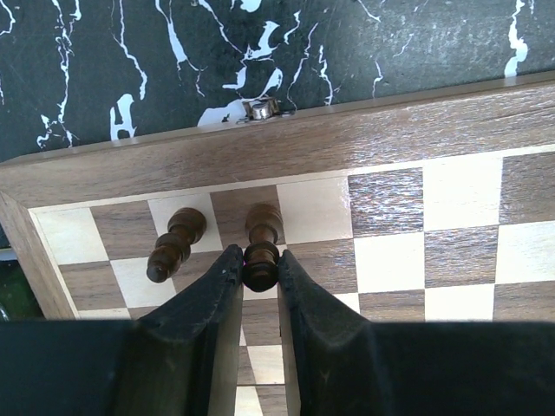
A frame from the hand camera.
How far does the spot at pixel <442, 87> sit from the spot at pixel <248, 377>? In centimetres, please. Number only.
17.8

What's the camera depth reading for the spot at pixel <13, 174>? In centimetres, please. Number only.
17.5

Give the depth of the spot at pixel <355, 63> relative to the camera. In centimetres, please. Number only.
16.5

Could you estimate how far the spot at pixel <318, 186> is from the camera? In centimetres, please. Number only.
16.3

